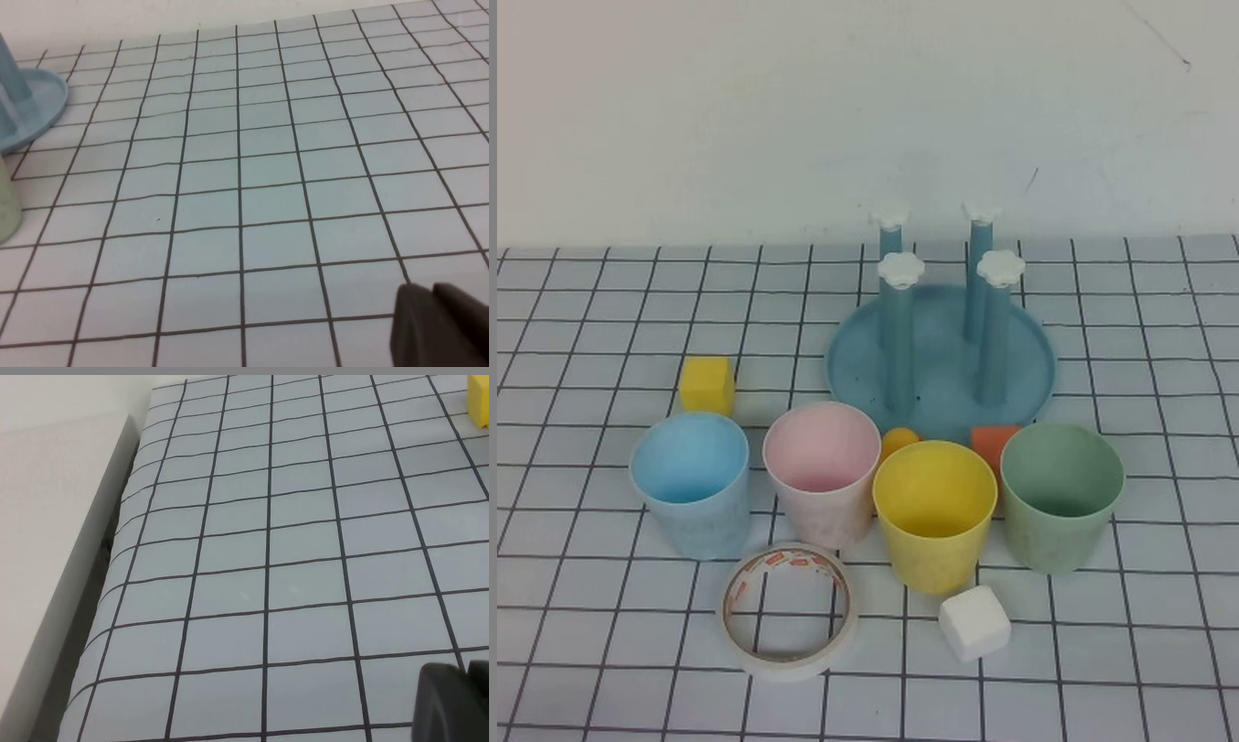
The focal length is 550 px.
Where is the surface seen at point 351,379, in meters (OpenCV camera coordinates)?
(0.096, -0.160, 0.501)

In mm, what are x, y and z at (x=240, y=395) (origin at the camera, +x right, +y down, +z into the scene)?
(-3, -152, 521)

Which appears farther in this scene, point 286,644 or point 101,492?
point 101,492

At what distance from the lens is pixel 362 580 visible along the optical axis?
318mm

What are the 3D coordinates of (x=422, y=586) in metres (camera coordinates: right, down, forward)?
(0.098, 0.016, 0.306)

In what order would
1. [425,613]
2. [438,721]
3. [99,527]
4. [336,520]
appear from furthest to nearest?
[99,527], [336,520], [425,613], [438,721]

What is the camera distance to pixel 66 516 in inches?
17.90

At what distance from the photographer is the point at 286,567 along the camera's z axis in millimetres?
337

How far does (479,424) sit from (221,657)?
0.832ft

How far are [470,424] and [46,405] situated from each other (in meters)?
0.420

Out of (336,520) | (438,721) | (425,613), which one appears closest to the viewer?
(438,721)

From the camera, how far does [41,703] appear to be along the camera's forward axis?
340mm

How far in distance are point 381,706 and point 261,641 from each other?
71mm

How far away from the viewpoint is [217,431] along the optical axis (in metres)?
0.478

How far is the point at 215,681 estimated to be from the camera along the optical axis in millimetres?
282

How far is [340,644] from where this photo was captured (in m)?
0.286

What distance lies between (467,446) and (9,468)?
1.332ft

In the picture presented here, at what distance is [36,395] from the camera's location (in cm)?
58.5

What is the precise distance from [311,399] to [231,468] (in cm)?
11.4

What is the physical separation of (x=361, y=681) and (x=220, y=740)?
72 mm

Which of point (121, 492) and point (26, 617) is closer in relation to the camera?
point (26, 617)

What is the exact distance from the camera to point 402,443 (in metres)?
0.409

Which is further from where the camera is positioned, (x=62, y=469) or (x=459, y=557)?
(x=62, y=469)
